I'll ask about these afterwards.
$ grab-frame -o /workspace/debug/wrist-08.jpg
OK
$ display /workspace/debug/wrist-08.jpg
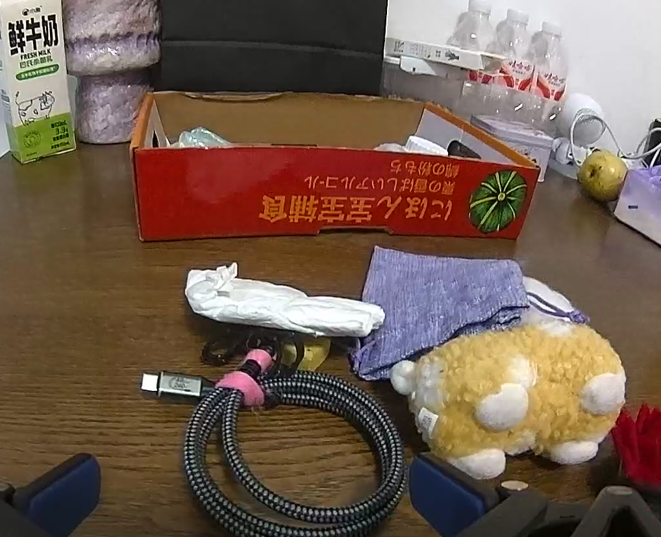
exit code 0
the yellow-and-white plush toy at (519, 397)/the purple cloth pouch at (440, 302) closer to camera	the yellow-and-white plush toy
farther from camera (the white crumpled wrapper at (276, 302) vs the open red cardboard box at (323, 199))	the open red cardboard box
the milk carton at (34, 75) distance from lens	44 cm
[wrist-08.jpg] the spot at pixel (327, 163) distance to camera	33 cm
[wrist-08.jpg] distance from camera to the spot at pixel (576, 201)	57 cm
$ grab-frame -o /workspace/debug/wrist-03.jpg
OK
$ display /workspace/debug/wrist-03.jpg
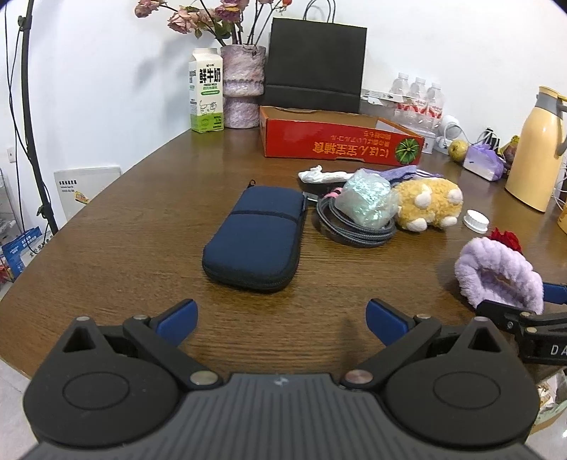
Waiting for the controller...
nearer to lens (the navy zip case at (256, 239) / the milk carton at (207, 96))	the navy zip case
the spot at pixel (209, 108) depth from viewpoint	61 cm
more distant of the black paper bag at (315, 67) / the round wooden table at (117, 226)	the black paper bag
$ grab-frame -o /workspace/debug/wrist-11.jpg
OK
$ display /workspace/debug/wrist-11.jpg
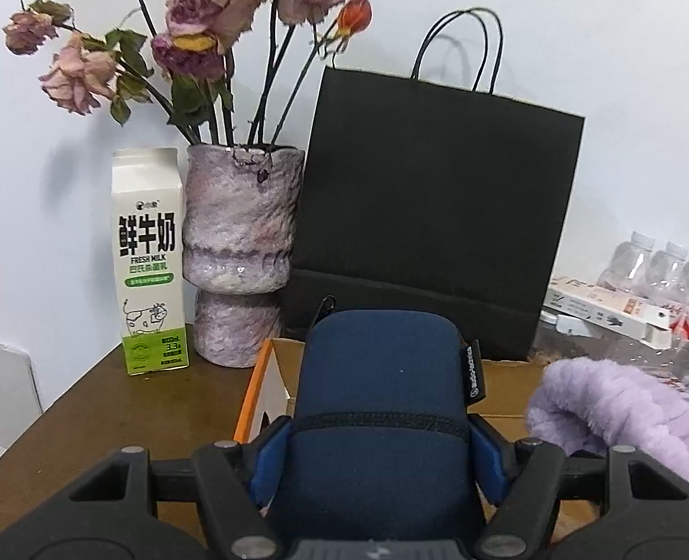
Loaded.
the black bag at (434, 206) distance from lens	39 cm
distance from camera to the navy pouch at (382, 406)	13 cm
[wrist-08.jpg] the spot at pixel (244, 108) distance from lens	52 cm
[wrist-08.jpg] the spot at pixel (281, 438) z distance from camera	20 cm
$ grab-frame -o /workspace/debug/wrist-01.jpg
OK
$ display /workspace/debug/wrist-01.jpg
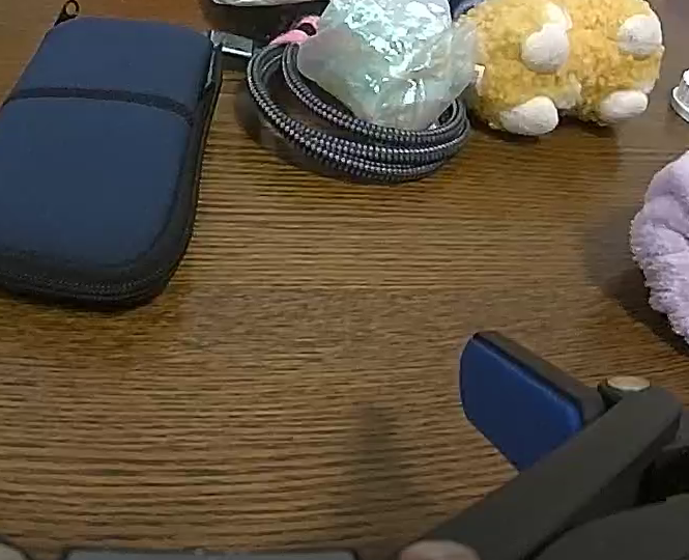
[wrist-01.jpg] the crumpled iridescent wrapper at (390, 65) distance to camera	26 cm
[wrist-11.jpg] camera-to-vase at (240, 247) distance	40 cm
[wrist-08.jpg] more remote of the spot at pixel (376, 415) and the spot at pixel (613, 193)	the spot at pixel (613, 193)
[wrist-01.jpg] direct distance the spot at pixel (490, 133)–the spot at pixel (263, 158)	10 cm
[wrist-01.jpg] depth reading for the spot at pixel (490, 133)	31 cm
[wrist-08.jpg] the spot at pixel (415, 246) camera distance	37 cm
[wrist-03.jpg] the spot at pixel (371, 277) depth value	21 cm
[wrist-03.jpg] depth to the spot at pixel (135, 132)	79 cm
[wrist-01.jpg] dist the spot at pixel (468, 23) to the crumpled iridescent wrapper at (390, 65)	4 cm
